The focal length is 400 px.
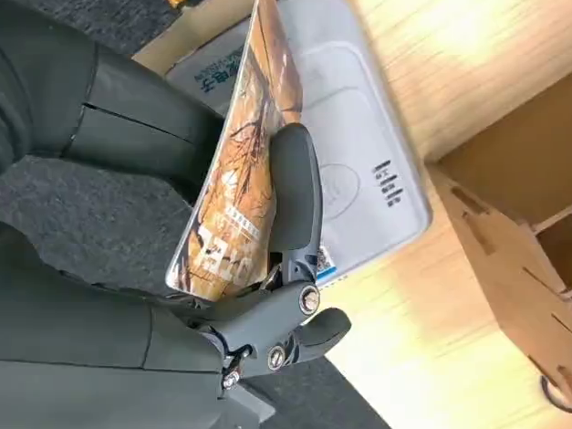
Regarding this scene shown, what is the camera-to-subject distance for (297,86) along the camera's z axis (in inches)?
5.95

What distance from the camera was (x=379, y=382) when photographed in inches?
11.61

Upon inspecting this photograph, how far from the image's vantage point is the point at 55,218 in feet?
3.276

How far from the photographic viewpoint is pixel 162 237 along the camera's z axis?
1.089 m

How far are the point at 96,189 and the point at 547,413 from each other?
38.55 inches

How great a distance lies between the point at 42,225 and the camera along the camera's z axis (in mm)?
1003

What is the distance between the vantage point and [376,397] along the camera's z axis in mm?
303

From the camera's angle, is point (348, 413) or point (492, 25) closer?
point (492, 25)

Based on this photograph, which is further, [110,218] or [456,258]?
[110,218]

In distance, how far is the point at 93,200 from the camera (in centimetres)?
99.4

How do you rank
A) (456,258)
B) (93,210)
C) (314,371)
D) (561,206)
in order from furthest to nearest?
(314,371)
(93,210)
(456,258)
(561,206)

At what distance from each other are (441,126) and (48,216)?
1053 mm

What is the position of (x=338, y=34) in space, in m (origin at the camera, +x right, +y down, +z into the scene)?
(0.020, -0.068, 0.151)

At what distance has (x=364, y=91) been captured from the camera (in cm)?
16.0

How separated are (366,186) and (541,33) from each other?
111 millimetres

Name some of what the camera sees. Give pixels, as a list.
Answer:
- orange-brown printed card (244, 178)

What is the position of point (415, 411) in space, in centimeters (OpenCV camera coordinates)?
(10.4, 15.9, 32.0)

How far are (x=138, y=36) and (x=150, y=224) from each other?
18.71 inches
